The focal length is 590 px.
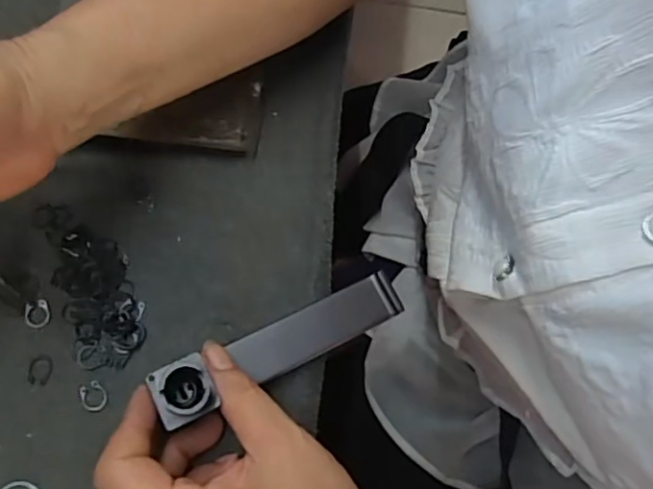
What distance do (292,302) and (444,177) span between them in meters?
0.114

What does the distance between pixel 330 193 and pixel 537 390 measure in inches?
5.51

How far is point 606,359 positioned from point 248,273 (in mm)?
166

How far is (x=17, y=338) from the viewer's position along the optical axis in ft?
0.940

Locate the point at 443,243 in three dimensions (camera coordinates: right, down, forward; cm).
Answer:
(6.3, -0.1, 32.9)

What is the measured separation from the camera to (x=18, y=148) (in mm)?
211

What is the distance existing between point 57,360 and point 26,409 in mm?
26

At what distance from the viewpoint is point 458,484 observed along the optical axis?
43.0 centimetres

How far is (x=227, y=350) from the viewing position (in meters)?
0.279

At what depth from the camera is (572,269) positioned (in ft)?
0.748

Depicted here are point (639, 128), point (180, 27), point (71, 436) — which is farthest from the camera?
point (71, 436)

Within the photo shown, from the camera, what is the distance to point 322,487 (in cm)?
23.5

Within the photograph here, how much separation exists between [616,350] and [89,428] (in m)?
0.228

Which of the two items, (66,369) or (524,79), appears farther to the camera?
(66,369)

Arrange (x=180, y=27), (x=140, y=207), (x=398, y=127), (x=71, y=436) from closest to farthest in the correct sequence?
(x=180, y=27) → (x=71, y=436) → (x=140, y=207) → (x=398, y=127)

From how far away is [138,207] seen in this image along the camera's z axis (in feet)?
1.020

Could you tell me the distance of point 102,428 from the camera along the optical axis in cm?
27.9

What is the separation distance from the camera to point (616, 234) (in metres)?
0.222

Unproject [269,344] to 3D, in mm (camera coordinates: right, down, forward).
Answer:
(-28, 47, 285)

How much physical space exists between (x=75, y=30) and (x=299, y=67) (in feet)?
0.458

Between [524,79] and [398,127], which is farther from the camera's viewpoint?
[398,127]

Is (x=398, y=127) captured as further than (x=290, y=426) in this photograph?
Yes

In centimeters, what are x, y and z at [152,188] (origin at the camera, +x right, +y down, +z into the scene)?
(-9.6, -3.1, 31.4)
